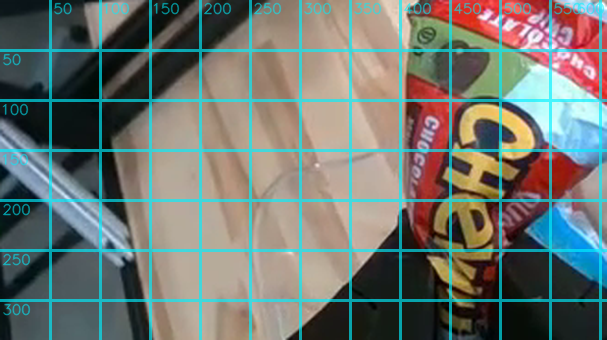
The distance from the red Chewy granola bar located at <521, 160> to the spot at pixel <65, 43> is 2330 millimetres.
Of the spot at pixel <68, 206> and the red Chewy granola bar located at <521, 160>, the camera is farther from the spot at pixel <68, 206>.
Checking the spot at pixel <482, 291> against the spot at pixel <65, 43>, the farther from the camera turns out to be the spot at pixel <65, 43>.
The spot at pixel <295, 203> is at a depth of 406 millimetres.
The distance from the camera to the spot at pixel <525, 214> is 81 millimetres.
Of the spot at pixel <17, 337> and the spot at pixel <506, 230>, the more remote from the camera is the spot at pixel <17, 337>.
